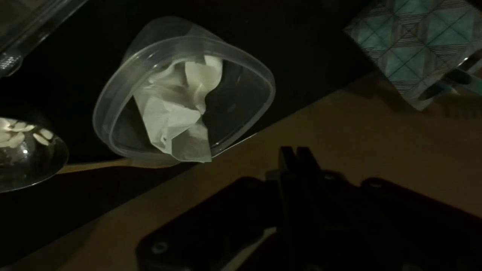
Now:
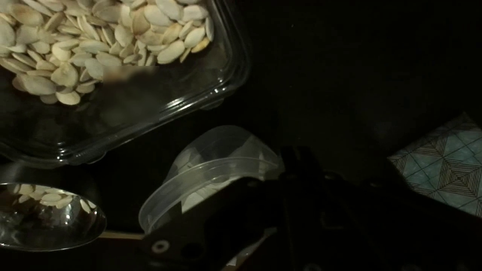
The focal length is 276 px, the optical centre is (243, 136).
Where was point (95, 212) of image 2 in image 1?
[53, 143]
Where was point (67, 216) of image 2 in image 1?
[25, 151]
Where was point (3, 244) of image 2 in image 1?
out of view
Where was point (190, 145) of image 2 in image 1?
[131, 49]
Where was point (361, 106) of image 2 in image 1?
out of view
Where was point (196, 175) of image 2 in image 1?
[136, 68]
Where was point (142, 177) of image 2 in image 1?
[93, 98]
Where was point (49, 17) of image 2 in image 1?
out of view
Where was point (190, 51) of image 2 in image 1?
out of view
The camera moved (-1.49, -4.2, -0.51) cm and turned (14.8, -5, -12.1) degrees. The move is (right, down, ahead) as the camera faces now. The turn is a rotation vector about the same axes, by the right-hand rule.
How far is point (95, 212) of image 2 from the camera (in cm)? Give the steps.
Match in image 1: (53, 143)
Lens distortion: small
Without the rotation = (53, 143) rotated by (-14.8, 5, 12.1) degrees = (78, 176)
Disparity in y = 176 - 212 = -36 px
Pixels from centre = 176 - 136 = 40 px
Depth = (focal length · move down - pixels from centre · move ahead) / disparity = (276 · (-4.2) - 40 · (-0.51)) / (-36) = (-1159.2 - (-20.4)) / (-36) = -1138.8 / (-36) = 31.6 cm
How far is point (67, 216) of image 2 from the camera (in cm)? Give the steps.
Match in image 1: (25, 151)
Lens distortion: small
Without the rotation = (25, 151) rotated by (-14.8, 5, 12.1) degrees = (51, 178)
Disparity in y = 178 - 216 = -38 px
Pixels from centre = 178 - 136 = 42 px
Depth = (focal length · move down - pixels from centre · move ahead) / disparity = (276 · (-4.2) - 42 · (-0.51)) / (-38) = (-1159.2 - (-21.42)) / (-38) = -1137.78 / (-38) = 29.9 cm
